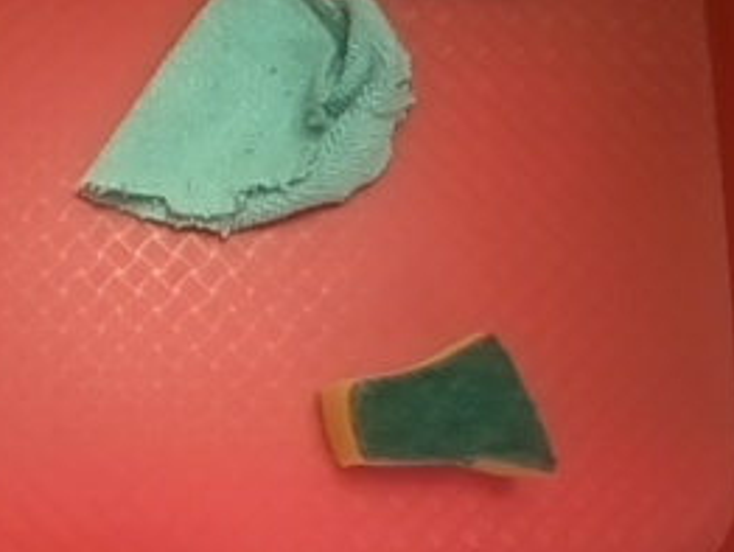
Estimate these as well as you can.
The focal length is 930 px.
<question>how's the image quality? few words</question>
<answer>Soft and blurry, low detail</answer>
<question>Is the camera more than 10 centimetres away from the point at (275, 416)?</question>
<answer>yes</answer>
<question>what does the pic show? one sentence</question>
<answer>A folded teal cloth with frayed edges and a green sponge with a yellow-orange edge lie on a red surface with a woven-looking texture.</answer>
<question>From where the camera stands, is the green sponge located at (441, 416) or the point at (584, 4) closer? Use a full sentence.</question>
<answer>Of the green sponge located at (441, 416) and the point at (584, 4), the shallower in depth is the green sponge located at (441, 416).</answer>
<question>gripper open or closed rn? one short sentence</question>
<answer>Can't tell, no gripper is visible in the frame.</answer>
